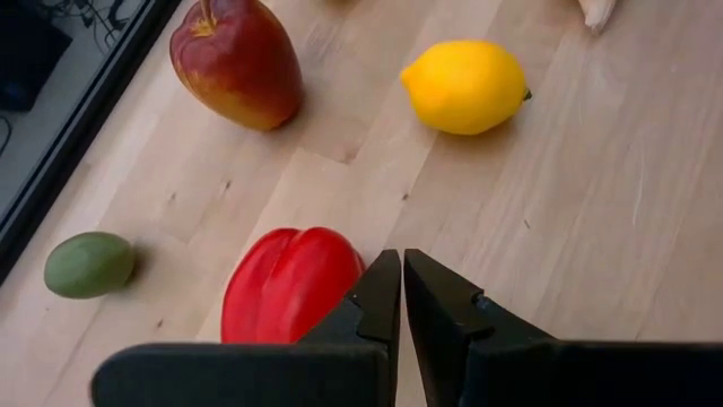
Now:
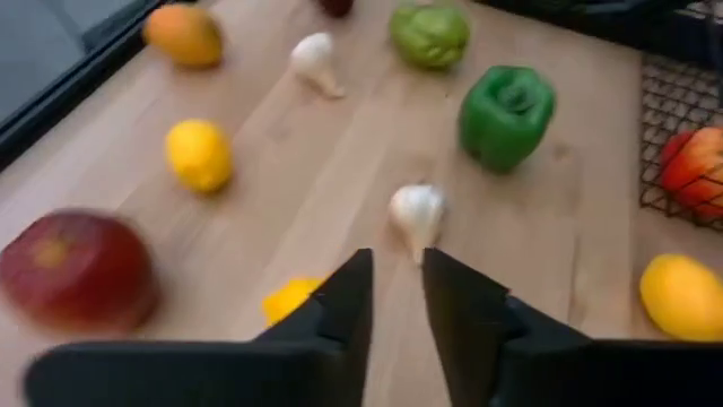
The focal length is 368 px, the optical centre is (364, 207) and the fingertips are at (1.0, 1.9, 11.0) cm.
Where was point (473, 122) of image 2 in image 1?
out of view
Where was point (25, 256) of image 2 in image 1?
[186, 31]
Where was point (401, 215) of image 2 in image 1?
out of view
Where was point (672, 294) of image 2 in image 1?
out of view
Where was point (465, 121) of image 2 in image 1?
out of view
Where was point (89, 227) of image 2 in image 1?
[232, 3]
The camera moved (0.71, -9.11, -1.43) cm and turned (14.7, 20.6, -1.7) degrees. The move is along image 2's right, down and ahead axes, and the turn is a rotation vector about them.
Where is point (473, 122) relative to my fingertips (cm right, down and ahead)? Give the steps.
Match in image 1: out of view, so can't triangulate
Depth by eye ≈ 31.4 cm
Right of the camera = (x - centre x) · depth / focal length = (473 - 364) · 31.4 / 368 = 9.3 cm
Down from the camera = (y - centre y) · depth / focal length = (122 - 207) · 31.4 / 368 = -7.3 cm
From the fingertips = (right, down, depth) - fingertips = (9.3, -7.3, 31.4) - (1.0, 1.9, 11.0) = (8.3, -9.2, 20.4) cm
Between the fingers? no
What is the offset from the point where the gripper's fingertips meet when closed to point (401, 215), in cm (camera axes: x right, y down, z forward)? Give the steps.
Match in image 1: out of view, so can't triangulate
Depth by eye ≈ 28.9 cm
Right of the camera = (x - centre x) · depth / focal length = (401 - 364) · 28.9 / 368 = 2.9 cm
Down from the camera = (y - centre y) · depth / focal length = (215 - 207) · 28.9 / 368 = 0.6 cm
From the fingertips = (right, down, depth) - fingertips = (2.9, 0.6, 28.9) - (1.0, 1.9, 11.0) = (1.9, -1.3, 17.9) cm
Between the fingers? no
